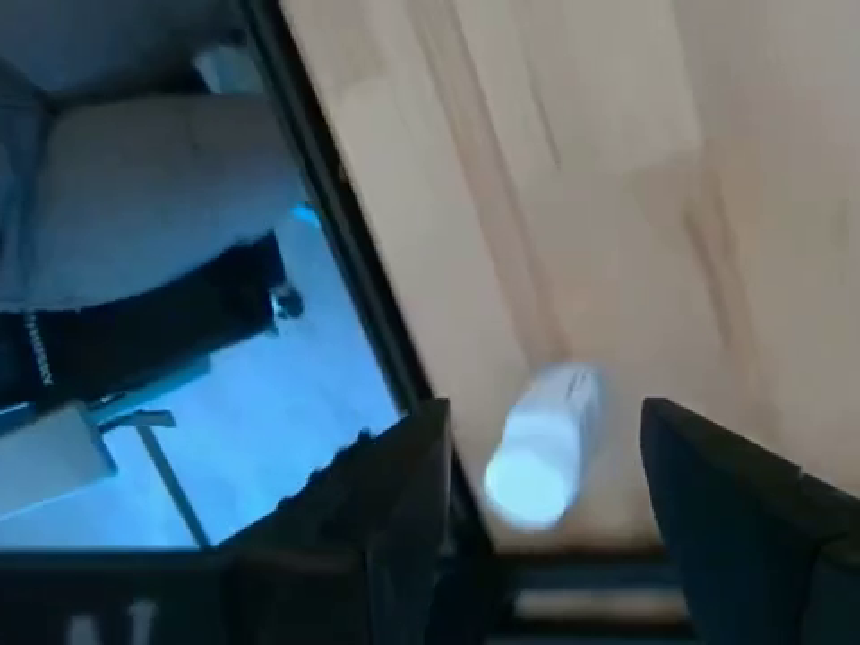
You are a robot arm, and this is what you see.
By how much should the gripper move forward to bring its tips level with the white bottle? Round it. 0.12 meters.
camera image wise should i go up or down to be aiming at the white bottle Down.
